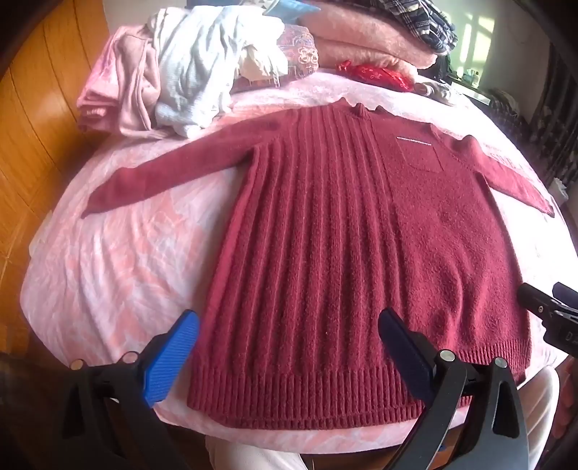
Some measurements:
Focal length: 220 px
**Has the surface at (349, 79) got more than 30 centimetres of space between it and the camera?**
yes

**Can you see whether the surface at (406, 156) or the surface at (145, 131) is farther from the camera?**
the surface at (145, 131)

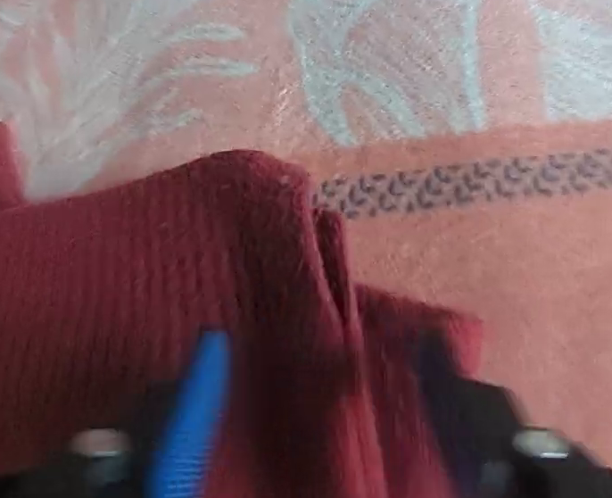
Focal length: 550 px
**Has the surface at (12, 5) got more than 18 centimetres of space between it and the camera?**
yes

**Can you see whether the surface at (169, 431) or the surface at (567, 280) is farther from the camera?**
the surface at (567, 280)

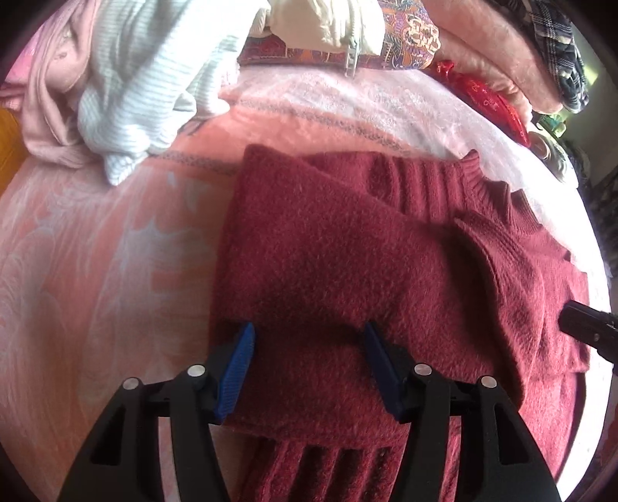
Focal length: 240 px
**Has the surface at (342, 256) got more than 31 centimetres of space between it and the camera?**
no

